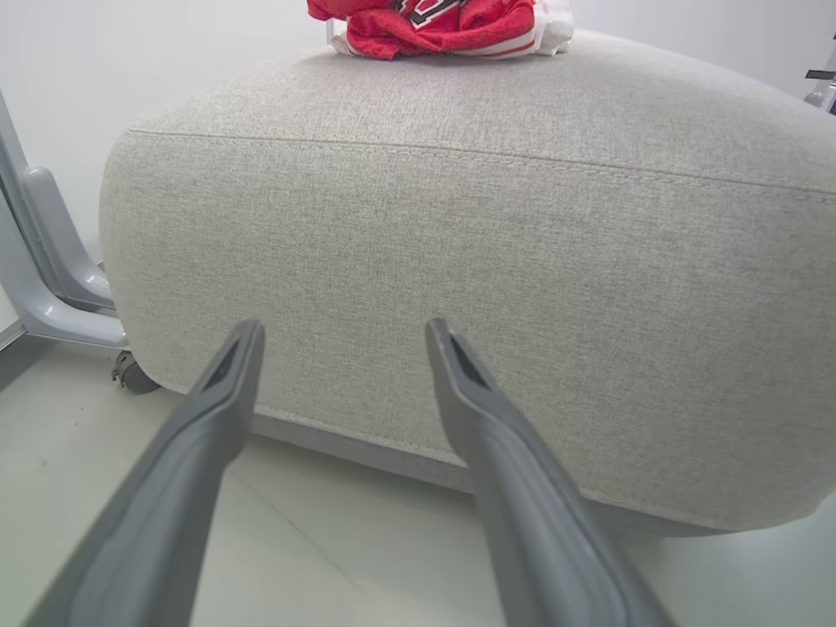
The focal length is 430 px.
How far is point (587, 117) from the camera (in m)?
0.228
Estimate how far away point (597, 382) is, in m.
0.241
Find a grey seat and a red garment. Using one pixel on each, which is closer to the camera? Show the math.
Grey seat: pixel (595, 201), depth ≈ 21.0 cm
Red garment: pixel (397, 27), depth ≈ 29.9 cm
Compare the depths: 21.0 < 29.9
Closer: grey seat
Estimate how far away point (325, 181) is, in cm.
24.7
